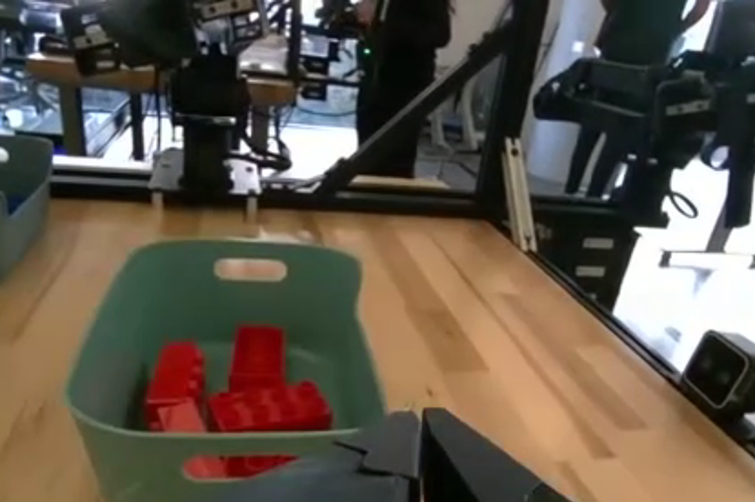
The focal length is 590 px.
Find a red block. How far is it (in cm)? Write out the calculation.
Location: (259, 342)
Edges: (233, 358), (284, 358)
Size in pixels = 284 - 233 = 51 px
Real size ≈ 3.2 cm
Distance = focal length × real size / size in pixels = 590 × 3.2 / 51 = 37.0 cm
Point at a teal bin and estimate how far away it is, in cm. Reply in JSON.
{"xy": [182, 297], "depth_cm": 39.4}
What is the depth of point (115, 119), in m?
2.805
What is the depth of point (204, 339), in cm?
40.9
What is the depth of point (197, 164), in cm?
68.8
